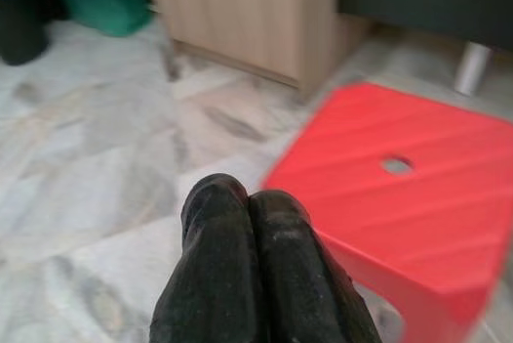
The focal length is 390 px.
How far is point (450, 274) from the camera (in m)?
0.383
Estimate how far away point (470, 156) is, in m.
0.466
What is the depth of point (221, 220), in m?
0.070
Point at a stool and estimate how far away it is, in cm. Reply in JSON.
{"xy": [421, 204], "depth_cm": 43.4}
